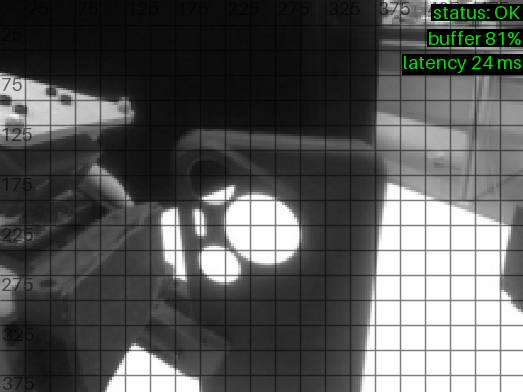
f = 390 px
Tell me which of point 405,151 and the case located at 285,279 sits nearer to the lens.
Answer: The case located at 285,279.
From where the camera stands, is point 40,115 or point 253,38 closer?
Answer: Point 40,115.
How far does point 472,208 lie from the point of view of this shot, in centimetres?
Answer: About 165.5 cm.
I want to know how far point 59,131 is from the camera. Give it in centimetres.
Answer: About 16.0 cm.
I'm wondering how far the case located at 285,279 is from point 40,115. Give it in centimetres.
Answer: About 11.7 cm.
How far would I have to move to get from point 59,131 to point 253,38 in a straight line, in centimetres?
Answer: About 134.3 cm.
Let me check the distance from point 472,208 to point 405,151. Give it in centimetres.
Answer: About 77.7 cm.
